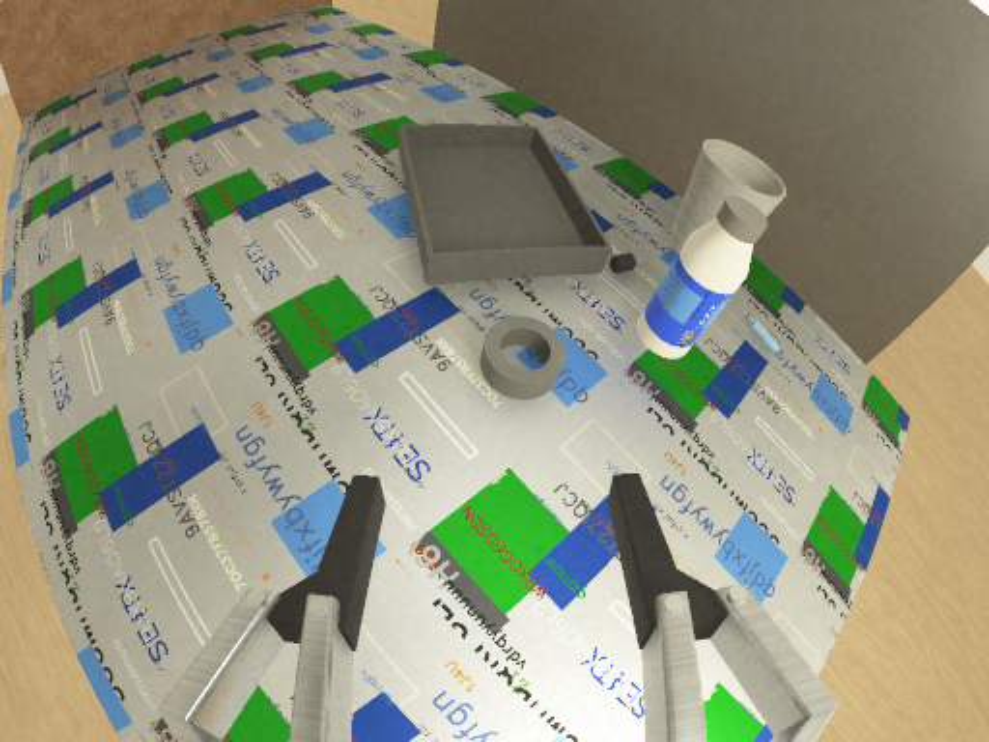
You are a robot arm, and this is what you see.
1. hand lined up w/ the roll of tape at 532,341 to within 25 millimetres? Return a boolean.
false
2. Quick one: depth of the plug at 763,335, in mm?
356
3. how far ahead of the gripper tips is the roll of tape along its axis
Report lengths in mm.
183
4. Tell me how far the end effector's fingertips are from the cup. Report lengths in mm.
325
